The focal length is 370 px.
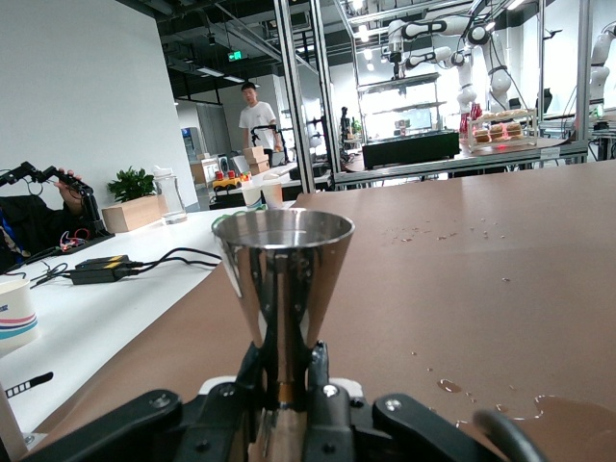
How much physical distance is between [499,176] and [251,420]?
1.25 meters

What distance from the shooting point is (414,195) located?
3.630 feet

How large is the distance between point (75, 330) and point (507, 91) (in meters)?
2.50

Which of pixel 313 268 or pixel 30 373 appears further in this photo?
pixel 30 373

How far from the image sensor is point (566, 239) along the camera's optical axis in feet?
1.92

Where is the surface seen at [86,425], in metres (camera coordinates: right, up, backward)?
(-0.061, -0.051, -0.100)

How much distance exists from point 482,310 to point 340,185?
1.59m

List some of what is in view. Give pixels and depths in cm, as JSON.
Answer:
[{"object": "jigger", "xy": [284, 265], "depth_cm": 10.8}]

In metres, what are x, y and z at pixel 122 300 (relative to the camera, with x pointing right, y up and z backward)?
(-0.332, -0.116, -0.655)

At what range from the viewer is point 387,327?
1.360ft

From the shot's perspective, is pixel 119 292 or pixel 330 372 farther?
pixel 119 292

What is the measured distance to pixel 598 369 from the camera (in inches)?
11.88

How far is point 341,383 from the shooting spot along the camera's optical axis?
12.7cm

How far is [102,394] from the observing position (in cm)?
37.0

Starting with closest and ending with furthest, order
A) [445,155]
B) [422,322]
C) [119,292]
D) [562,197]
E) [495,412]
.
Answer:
[495,412], [422,322], [119,292], [562,197], [445,155]

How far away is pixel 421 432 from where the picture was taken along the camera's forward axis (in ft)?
0.33

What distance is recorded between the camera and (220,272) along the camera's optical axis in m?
0.69

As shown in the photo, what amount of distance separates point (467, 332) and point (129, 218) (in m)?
1.26
